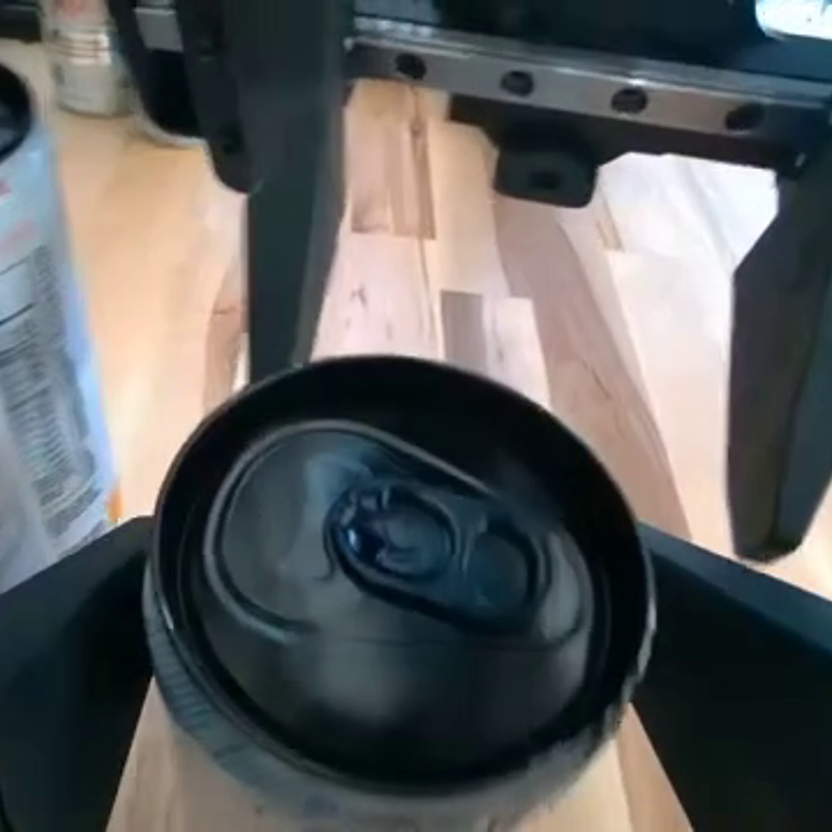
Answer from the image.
> whats the distance to the dark-topped can near (x=398, y=567) from the gripper fingers
Answer in a sentence.
The gap is 2.5 cm.
